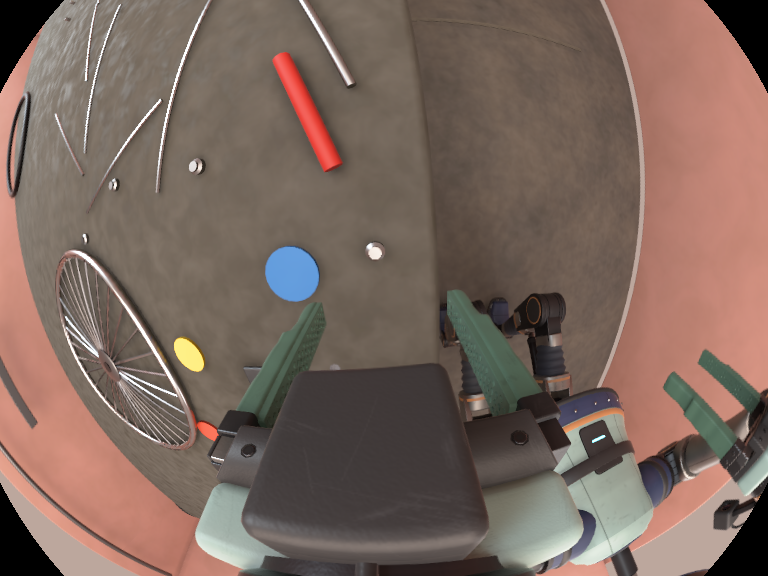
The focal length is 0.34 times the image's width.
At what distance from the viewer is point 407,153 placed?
25.5 cm

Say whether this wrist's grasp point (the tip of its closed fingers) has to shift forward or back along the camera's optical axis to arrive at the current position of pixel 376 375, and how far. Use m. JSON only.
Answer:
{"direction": "back", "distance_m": 0.121}

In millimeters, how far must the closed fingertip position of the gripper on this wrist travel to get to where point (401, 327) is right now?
169

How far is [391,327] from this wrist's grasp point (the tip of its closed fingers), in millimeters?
167

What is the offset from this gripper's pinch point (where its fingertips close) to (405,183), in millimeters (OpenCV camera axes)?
(23, -127, 99)

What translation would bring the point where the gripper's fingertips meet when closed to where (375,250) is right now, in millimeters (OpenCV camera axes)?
(-10, -54, 111)

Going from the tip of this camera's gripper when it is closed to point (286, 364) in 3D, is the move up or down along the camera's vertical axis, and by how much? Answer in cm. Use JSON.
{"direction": "down", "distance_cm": 2.0}

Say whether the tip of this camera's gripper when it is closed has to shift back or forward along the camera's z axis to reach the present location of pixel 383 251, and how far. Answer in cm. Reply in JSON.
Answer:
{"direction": "forward", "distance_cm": 11.8}

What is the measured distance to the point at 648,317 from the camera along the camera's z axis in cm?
98.9

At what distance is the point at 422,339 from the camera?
33.8 cm

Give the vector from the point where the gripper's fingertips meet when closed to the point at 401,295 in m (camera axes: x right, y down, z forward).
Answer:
(0.020, -0.004, 0.147)

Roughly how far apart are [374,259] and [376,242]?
19 millimetres

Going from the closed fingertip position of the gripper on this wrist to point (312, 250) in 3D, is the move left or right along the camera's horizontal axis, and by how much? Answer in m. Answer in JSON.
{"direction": "left", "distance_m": 0.085}

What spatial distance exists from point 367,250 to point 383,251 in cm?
1.8

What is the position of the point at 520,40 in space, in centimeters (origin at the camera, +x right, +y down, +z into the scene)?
(63.0, -114.3, 68.2)

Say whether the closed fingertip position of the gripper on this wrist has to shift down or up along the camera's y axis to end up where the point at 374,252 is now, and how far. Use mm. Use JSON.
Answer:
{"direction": "up", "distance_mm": 52}

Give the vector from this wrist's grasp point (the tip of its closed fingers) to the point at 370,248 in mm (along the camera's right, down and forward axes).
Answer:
(-16, -56, 114)

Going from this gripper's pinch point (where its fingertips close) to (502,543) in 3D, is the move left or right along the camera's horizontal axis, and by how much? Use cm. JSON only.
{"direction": "right", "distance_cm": 2.0}

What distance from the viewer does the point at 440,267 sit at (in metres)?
1.09
